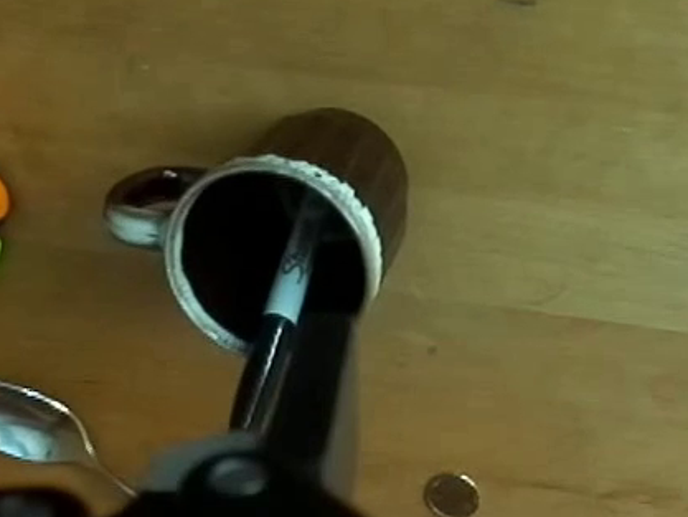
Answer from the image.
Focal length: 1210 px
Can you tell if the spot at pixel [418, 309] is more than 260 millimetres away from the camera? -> yes
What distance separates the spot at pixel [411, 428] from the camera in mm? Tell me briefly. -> 528 millimetres, roughly.
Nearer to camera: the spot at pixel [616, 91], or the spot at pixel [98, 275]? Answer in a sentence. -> The spot at pixel [616, 91] is the nearer one.
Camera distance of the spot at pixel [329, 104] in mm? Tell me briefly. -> 477 millimetres from the camera.
